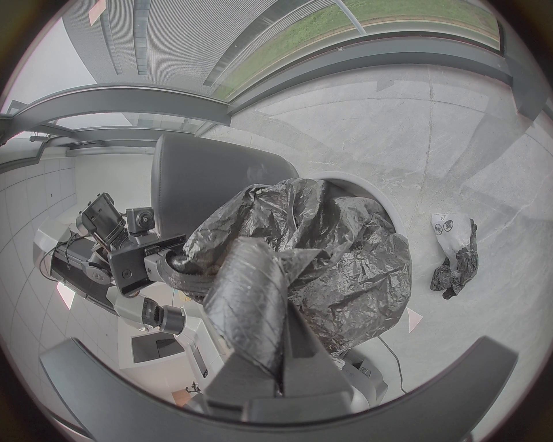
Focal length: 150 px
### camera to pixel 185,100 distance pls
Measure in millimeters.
724 mm.

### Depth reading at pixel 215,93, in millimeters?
751 mm.

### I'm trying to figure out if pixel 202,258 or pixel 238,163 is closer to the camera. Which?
Pixel 202,258.

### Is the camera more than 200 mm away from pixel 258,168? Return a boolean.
True

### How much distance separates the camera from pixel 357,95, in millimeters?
329 mm.

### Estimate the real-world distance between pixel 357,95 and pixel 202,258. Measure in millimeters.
551 mm.

